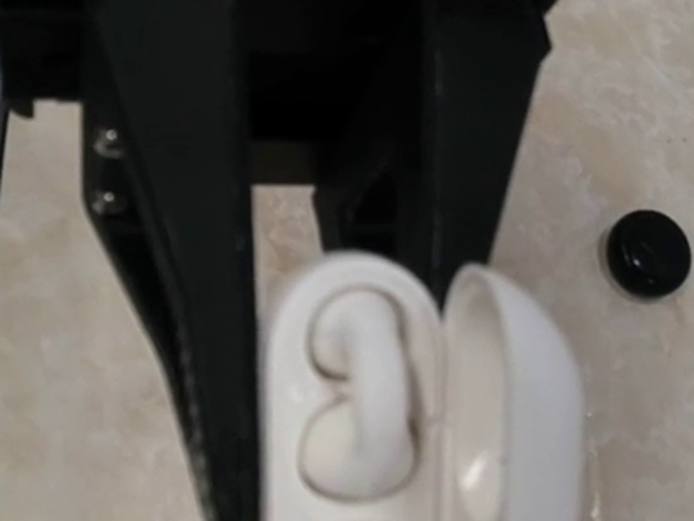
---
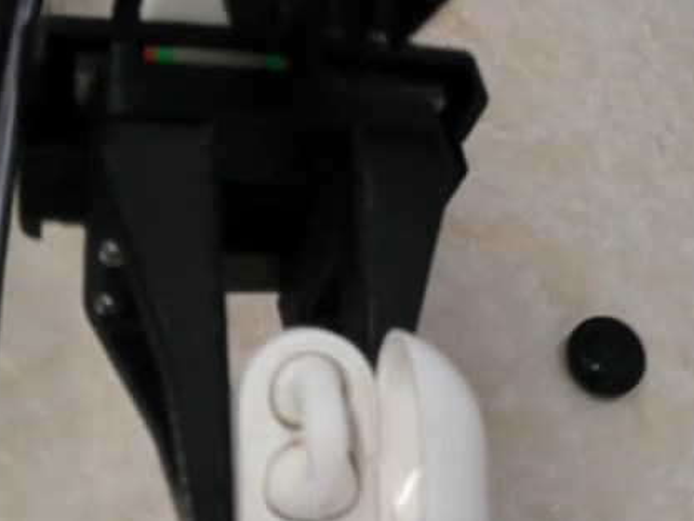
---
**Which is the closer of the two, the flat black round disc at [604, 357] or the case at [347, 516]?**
the case

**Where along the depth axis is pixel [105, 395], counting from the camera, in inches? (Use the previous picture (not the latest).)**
14.2 inches

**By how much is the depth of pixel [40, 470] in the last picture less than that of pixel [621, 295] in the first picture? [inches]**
2.8 inches

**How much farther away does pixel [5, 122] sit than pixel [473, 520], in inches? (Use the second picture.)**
14.1 inches

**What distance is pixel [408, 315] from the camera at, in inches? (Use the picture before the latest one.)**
4.3 inches

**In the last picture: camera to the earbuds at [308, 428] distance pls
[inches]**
5.1 inches

